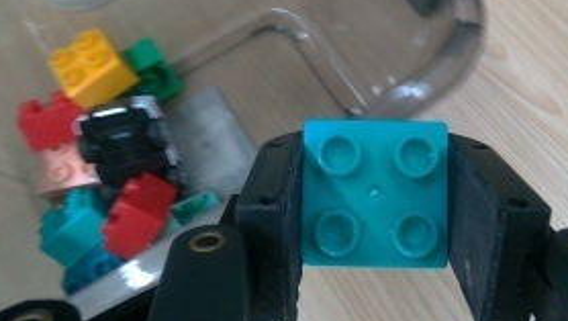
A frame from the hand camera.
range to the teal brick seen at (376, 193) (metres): 0.10
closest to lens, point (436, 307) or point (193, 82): point (436, 307)
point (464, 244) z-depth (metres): 0.09
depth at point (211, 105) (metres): 0.28
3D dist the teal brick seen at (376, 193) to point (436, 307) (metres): 0.17
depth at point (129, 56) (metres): 0.26
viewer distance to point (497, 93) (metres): 0.27
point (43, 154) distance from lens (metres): 0.26
